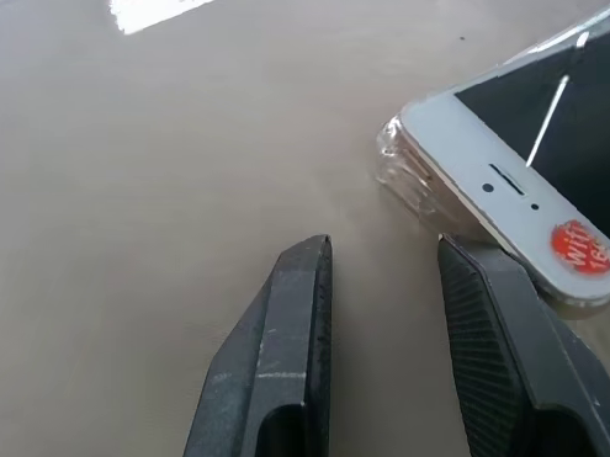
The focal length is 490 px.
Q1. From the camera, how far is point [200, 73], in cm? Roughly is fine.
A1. That's 13 cm.

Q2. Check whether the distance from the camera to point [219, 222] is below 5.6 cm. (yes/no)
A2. no

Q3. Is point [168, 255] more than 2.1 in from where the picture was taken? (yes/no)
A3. yes

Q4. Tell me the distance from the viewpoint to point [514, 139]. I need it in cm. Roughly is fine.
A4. 11 cm from the camera.

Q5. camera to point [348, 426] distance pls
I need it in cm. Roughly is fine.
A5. Depth: 9 cm.

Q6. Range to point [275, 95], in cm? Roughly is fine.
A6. That's 13 cm.

